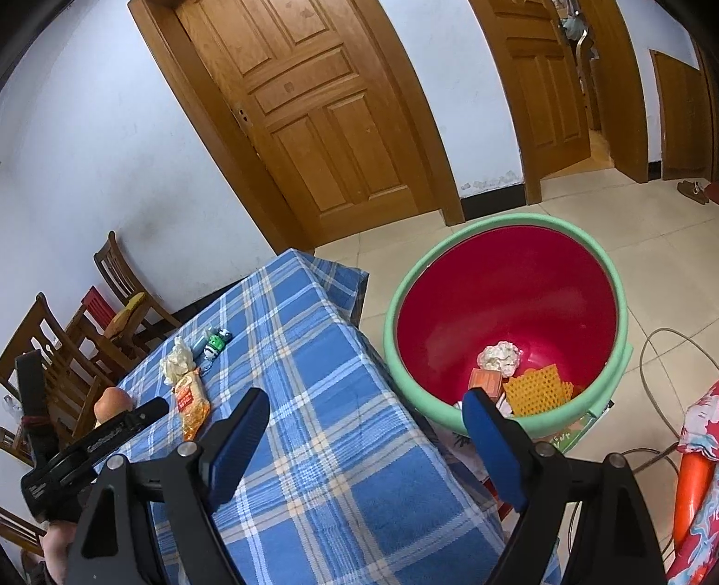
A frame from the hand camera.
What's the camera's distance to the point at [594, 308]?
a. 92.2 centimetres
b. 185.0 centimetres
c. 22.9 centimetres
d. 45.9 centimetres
c. 22.9 centimetres
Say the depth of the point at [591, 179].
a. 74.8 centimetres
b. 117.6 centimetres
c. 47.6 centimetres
b. 117.6 centimetres
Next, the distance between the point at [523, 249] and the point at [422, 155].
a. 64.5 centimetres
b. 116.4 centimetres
b. 116.4 centimetres
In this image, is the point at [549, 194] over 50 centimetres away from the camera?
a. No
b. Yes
b. Yes
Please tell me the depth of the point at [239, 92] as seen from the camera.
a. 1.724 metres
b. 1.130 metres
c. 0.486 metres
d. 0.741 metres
b. 1.130 metres
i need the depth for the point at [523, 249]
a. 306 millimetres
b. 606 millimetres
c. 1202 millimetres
a. 306 millimetres
